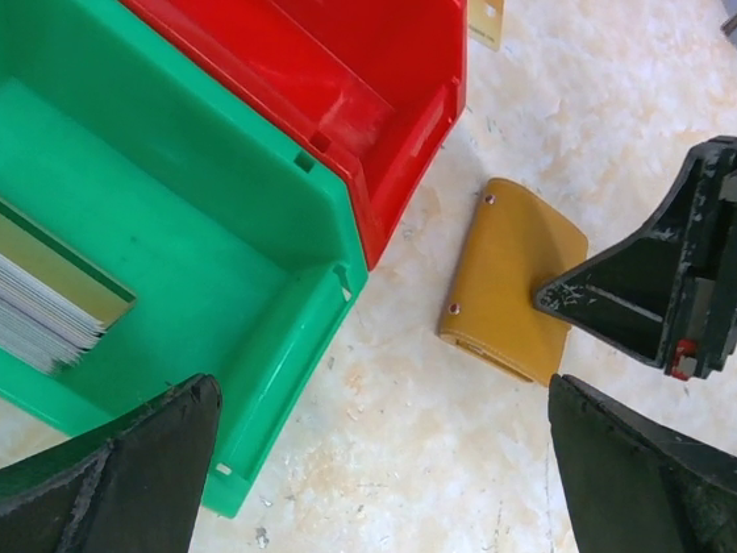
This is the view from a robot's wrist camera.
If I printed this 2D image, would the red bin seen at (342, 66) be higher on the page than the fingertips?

yes

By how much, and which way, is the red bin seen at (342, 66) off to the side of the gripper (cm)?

left: 2.2 centimetres

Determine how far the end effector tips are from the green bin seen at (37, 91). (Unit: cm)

20.2 centimetres

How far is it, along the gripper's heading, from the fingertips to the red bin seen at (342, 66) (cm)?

22.7 centimetres

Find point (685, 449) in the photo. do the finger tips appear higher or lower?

higher

